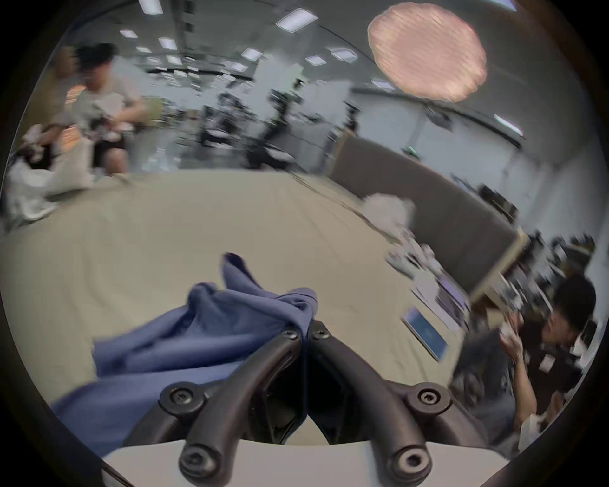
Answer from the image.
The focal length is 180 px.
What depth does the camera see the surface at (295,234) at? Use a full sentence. The surface at (295,234) lies at roughly 50.3 cm from the camera.
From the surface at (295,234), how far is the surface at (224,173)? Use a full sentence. The distance of the surface at (295,234) from the surface at (224,173) is about 51.4 cm.
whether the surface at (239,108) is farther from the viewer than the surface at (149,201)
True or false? True.
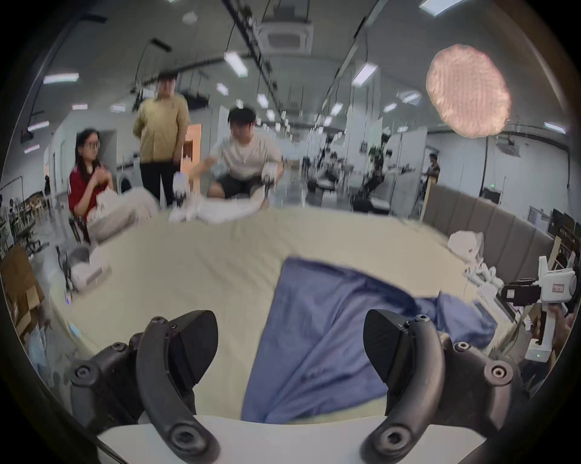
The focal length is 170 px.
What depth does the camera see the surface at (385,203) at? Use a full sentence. The surface at (385,203) lies at roughly 268.1 cm from the camera.
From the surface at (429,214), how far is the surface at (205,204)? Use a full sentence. The distance of the surface at (429,214) from the surface at (205,204) is about 169.5 cm.
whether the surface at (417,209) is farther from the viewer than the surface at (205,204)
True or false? True.
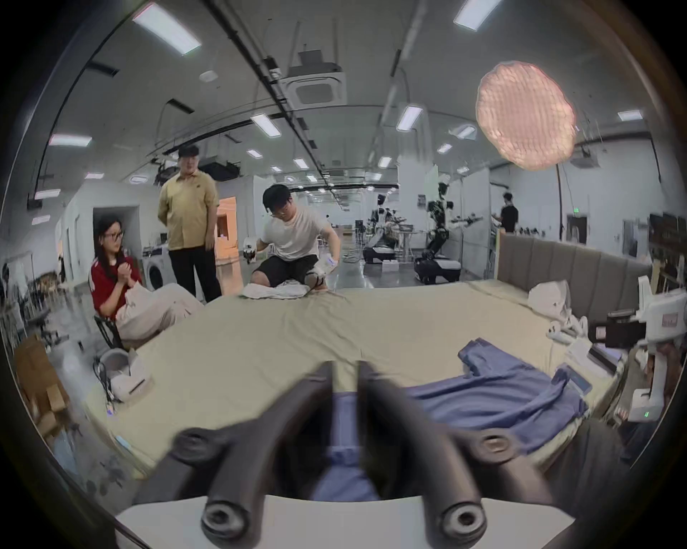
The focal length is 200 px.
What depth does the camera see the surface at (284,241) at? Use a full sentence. The surface at (284,241) lies at roughly 145.8 cm from the camera.
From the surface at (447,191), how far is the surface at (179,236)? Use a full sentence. The distance of the surface at (447,191) from the surface at (179,236) is about 338.8 cm.
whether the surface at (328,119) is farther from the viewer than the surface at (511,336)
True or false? True.
